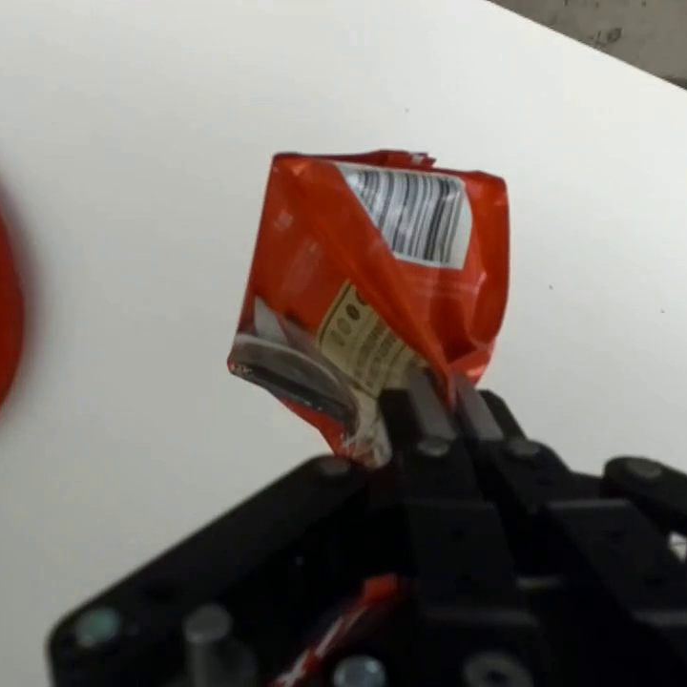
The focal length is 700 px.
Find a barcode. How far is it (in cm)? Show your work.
Position in the image: (415, 201)
Edges: (397, 256), (406, 171)
Size in the image = sqrt((406 - 397)^2 + (256 - 171)^2) = 85 px
Real size ≈ 2.1 cm
Depth = focal length * real size / size in the image = 700 * 2.1 / 85 = 17.3 cm
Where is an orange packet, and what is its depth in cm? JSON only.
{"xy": [377, 275], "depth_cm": 16.2}
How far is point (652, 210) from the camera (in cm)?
36.2
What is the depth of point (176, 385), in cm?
41.8
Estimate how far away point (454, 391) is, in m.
0.157
